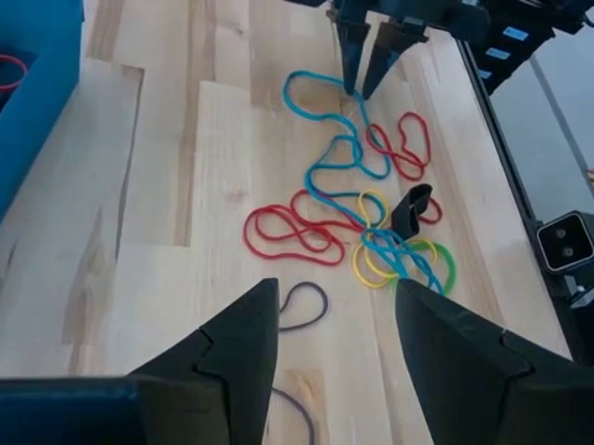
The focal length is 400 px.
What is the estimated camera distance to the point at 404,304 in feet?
0.32

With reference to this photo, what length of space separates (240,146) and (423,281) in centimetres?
18.1

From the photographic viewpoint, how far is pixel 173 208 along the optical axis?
0.28 metres

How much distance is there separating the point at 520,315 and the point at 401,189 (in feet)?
0.48

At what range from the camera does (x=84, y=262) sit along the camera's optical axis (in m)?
0.24

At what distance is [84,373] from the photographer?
0.22 meters

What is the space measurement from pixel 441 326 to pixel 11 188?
25.6 centimetres

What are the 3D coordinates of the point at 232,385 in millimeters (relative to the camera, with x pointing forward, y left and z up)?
(59, 10, -24)

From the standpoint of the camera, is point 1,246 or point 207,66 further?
point 207,66

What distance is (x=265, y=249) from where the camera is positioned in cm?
28.7

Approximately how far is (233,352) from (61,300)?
20.7 centimetres

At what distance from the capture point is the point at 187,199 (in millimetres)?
285

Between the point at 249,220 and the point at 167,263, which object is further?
the point at 249,220

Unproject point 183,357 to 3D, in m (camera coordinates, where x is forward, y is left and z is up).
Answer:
(0.064, 0.018, -0.022)

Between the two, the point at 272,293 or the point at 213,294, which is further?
the point at 213,294

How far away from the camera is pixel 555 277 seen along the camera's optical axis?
1.192ft

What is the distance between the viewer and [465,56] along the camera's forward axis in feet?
1.67

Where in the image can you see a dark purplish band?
[302, 300]
